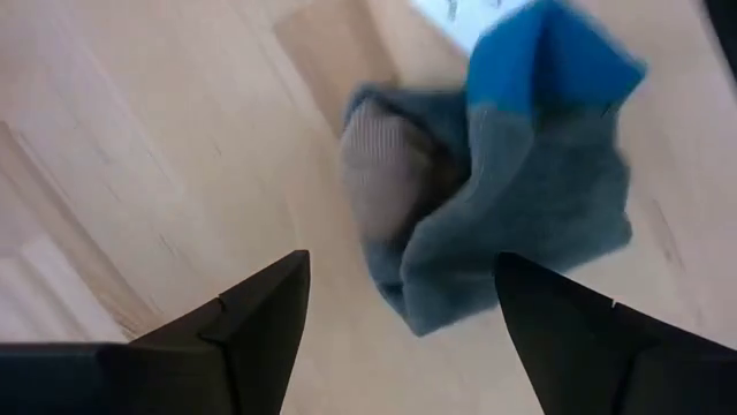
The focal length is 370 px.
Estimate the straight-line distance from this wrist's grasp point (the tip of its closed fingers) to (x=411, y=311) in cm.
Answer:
1.1

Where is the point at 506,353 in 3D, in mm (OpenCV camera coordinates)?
(52, 55, 142)

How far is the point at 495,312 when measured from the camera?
14.0 centimetres

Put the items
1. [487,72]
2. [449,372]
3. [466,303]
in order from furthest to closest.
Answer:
[449,372]
[466,303]
[487,72]

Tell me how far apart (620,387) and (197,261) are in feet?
0.394

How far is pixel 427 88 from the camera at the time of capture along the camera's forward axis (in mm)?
127

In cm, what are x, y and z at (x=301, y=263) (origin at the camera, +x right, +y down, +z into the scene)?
(-1.8, 1.4, 9.6)

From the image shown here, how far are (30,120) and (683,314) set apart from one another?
245mm

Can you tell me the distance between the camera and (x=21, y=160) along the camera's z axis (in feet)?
0.384

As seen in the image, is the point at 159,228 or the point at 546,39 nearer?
the point at 546,39

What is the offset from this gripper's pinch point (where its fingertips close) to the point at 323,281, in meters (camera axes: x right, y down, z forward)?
(-0.027, 0.006, 0.022)

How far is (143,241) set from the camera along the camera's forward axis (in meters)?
0.124

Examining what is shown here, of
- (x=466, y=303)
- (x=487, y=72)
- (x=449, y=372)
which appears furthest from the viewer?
(x=449, y=372)

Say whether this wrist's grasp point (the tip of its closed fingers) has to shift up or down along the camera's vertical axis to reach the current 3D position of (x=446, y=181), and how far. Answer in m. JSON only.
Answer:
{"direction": "up", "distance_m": 0.028}

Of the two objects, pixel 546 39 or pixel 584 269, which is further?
pixel 584 269

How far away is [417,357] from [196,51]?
0.428 feet

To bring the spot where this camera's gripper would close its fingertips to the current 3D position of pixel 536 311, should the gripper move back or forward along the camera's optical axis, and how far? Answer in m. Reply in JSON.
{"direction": "back", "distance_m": 0.024}

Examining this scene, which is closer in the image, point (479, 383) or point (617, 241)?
point (617, 241)

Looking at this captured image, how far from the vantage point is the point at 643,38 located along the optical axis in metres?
0.135

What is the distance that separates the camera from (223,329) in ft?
0.208

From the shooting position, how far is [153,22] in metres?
0.117

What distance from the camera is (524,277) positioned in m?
0.090

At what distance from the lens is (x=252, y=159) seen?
123 millimetres

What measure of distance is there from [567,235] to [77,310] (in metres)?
0.159

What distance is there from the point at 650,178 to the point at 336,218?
0.393 ft

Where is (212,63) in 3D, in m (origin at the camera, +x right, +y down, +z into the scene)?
(-0.051, -0.047, 0.120)

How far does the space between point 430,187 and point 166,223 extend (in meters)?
0.087
